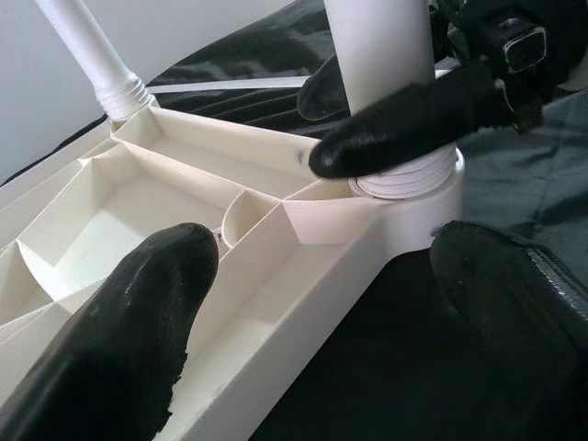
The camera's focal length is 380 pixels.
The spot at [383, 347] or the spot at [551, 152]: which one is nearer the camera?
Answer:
Between the spot at [383, 347] and the spot at [551, 152], the lens is nearest to the spot at [383, 347].
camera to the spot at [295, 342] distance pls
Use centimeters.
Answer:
From where the picture was taken, the spot at [295, 342] is about 15.2 cm away.
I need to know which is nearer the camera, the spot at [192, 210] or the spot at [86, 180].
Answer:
Checking the spot at [192, 210] against the spot at [86, 180], the one with less depth is the spot at [192, 210].
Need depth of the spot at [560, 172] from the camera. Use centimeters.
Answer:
Along the camera's viewing axis, the spot at [560, 172] is 19.5 cm out.
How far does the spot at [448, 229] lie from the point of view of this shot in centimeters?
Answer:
By my estimate, the spot at [448, 229] is 9.3 cm from the camera.
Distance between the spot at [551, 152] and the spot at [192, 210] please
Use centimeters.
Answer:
The distance separating the spot at [551, 152] and the spot at [192, 210] is roughly 22.7 cm.
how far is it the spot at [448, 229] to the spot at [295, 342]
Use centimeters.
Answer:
Measured in 3D, the distance from the spot at [448, 229] to the spot at [295, 342] is 8.5 cm.
